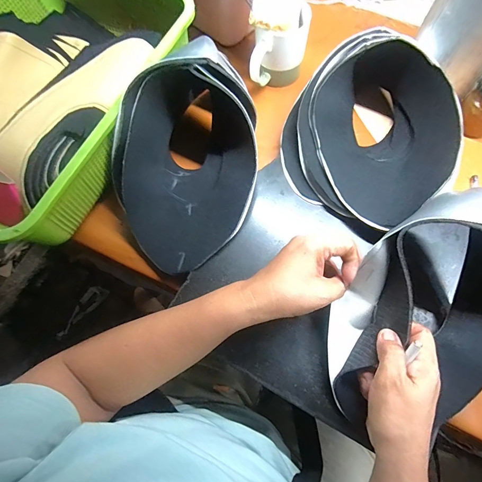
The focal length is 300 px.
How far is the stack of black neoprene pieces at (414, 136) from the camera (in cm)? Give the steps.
Opposite edges: (428, 55), (304, 198)
True span ≈ 25.0 cm
Span in pixels = √((428 − 304)² + (198 − 55)²) = 189 px
Distance = focal length × true span ÷ span in pixels = 300 × 25.0 ÷ 189 = 39.7 cm
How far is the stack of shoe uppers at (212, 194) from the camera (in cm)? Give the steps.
Opposite edges: (187, 44), (186, 274)
True span ≈ 27.6 cm
Span in pixels = √((187 − 186)² + (274 − 44)²) = 230 px
Distance = focal length × true span ÷ span in pixels = 300 × 27.6 ÷ 230 = 36.0 cm
